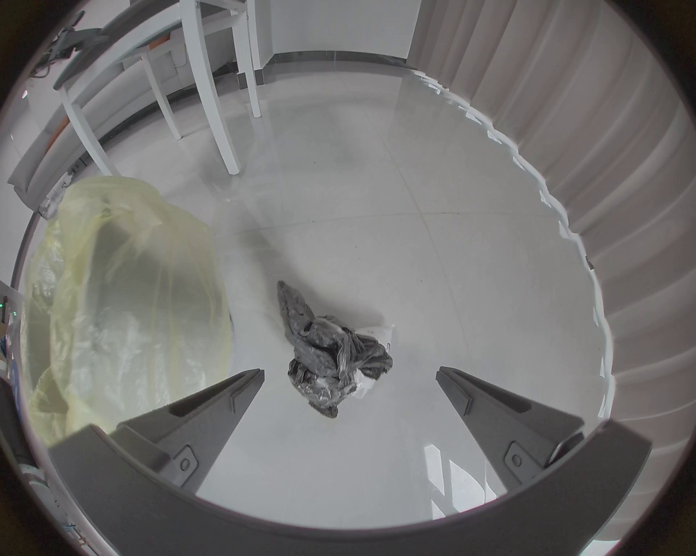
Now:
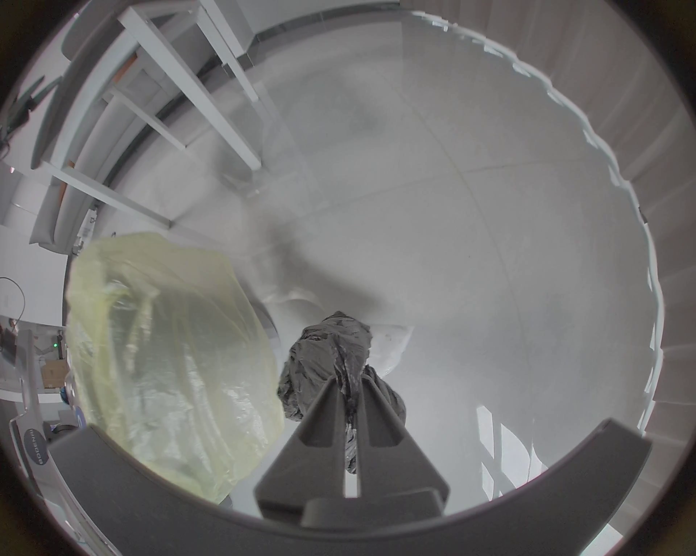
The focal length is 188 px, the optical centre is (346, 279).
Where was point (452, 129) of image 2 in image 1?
[420, 176]
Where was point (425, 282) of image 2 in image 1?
[379, 301]
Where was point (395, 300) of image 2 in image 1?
[349, 315]
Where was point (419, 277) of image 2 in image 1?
[374, 296]
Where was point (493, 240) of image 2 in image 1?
[444, 272]
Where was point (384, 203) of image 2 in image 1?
[350, 228]
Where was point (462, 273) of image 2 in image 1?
[414, 297]
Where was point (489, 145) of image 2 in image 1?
[449, 194]
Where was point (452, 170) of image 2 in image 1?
[413, 210]
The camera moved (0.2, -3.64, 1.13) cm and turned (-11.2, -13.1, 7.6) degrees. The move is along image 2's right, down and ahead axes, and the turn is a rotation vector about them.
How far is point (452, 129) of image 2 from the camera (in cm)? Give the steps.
In image 1: (420, 176)
Lens distortion: too large to triangulate
Estimated depth ≈ 29.3 cm
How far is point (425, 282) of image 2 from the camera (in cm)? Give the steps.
In image 1: (379, 301)
Lens distortion: small
Without the rotation = (379, 301) rotated by (11.2, 13.1, -7.6) degrees = (426, 256)
Shift in y = 256 − 282 = -26 px
Pixels from centre = 256 − 279 = -23 px
Depth = (focal length × move down − pixels from centre × move ahead) ÷ shift = (188 × (-3.64) − (-23) × 1.13) ÷ (-26) = (-684.32 − (-25.99)) ÷ (-26) = -658.33 ÷ (-26) = 25.3 cm
